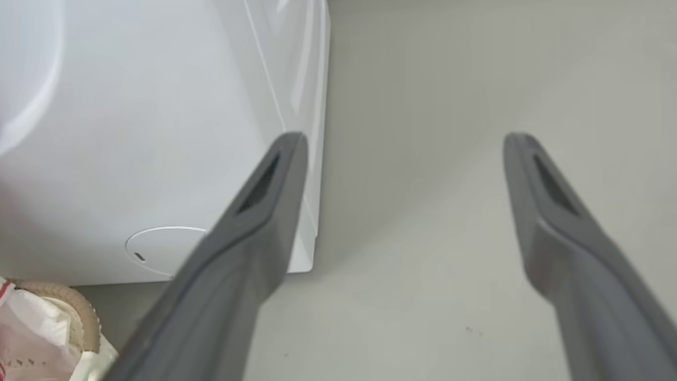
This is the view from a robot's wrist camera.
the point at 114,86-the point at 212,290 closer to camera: the point at 212,290
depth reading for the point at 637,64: 71 cm
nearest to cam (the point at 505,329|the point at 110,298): the point at 505,329
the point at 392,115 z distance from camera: 71 cm
